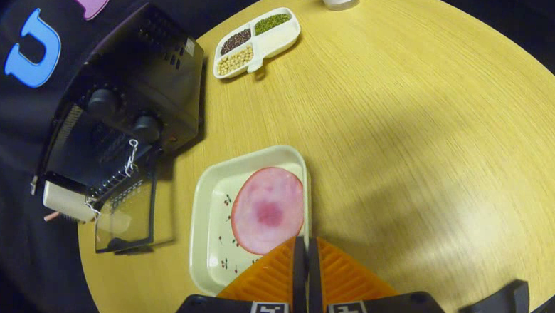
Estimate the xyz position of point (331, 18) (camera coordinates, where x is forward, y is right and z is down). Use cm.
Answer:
(28.6, 7.5, -23.7)

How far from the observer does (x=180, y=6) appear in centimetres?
50.2

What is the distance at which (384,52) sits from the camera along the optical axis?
21.7cm

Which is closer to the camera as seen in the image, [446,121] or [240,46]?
[446,121]

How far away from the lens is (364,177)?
18.5 cm

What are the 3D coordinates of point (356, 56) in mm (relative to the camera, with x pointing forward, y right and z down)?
(235, 88, -132)

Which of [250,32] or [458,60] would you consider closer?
[458,60]

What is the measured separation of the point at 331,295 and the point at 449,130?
0.564ft

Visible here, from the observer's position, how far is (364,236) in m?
0.166

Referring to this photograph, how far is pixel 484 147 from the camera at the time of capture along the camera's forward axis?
136 mm

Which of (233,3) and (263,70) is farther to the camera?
(233,3)

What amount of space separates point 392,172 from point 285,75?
0.190m

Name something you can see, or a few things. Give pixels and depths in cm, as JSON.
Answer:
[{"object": "white divided dish", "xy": [258, 43], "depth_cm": 31.9}, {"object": "cream rectangular tray", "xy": [212, 224], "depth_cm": 23.1}, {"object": "black toaster oven", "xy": [130, 110], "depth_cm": 22.3}]

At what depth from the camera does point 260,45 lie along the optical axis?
0.315m

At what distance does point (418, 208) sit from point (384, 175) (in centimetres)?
4.2

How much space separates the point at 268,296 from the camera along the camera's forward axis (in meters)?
0.082

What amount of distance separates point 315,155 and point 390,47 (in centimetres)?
16.7

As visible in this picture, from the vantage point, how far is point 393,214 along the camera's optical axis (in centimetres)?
16.1
